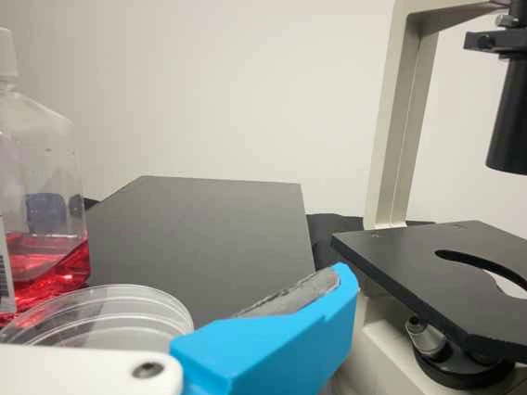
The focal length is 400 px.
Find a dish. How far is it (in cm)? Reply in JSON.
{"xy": [94, 318], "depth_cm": 22.8}
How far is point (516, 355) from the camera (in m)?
0.219
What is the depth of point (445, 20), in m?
0.337
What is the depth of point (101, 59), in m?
0.984
